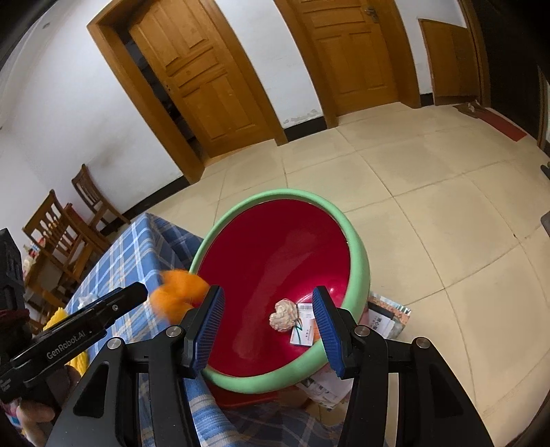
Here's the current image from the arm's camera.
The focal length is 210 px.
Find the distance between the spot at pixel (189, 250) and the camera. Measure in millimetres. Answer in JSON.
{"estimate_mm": 544}
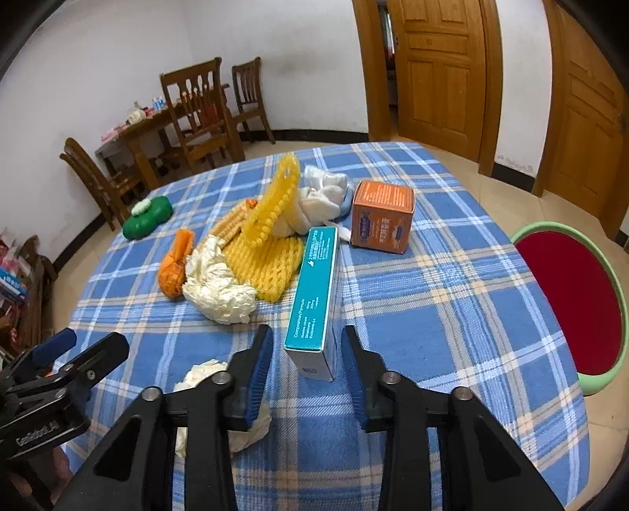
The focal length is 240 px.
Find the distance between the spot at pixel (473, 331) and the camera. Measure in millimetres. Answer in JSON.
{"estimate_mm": 139}
